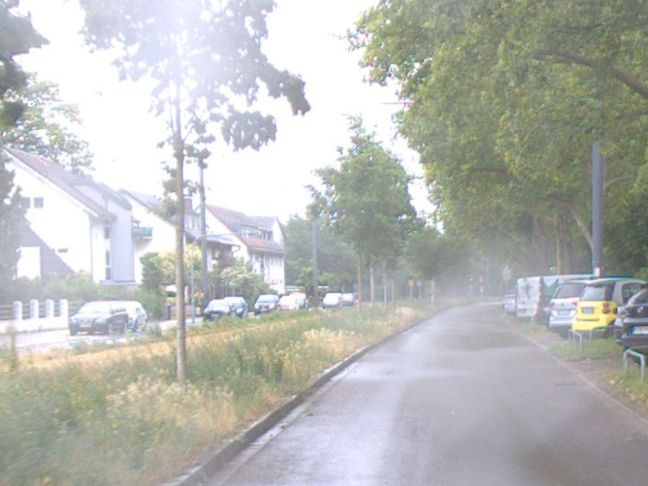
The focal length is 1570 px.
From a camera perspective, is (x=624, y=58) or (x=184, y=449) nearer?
(x=184, y=449)

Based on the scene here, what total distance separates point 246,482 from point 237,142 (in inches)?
291

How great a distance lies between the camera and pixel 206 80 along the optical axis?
1809 cm

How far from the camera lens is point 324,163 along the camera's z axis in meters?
50.8

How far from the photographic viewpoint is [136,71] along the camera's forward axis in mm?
16948

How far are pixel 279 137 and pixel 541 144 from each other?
2184 cm

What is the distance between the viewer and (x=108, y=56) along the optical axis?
1857 centimetres

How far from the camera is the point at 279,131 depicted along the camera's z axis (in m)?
18.6

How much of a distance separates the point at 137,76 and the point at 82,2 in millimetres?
1006

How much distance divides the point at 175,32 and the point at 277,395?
4418 millimetres

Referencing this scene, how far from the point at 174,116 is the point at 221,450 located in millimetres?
5455

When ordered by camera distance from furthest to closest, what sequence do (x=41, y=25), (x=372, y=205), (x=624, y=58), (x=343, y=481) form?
(x=372, y=205) → (x=624, y=58) → (x=343, y=481) → (x=41, y=25)

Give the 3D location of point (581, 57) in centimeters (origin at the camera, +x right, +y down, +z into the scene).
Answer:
(576, -396, 3481)

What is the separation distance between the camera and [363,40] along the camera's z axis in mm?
37251

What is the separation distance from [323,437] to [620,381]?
7924 mm

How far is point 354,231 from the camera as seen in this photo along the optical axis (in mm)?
50764

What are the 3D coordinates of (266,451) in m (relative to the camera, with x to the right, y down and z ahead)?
(-0.51, 1.77, 14.01)

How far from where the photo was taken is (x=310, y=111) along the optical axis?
1873 centimetres

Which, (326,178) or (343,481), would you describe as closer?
(343,481)

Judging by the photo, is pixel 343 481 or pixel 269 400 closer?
pixel 343 481

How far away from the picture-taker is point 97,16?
17.2 m

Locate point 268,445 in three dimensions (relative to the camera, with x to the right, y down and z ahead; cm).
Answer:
(-51, 177, 1442)

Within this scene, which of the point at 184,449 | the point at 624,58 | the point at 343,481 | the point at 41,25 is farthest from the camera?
the point at 624,58
